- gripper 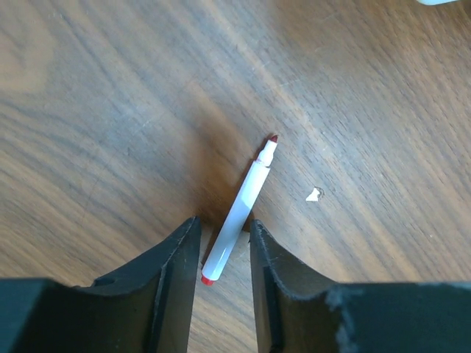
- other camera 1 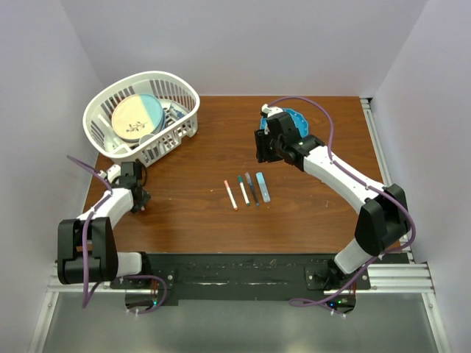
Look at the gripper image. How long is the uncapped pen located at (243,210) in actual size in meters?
0.089 meters
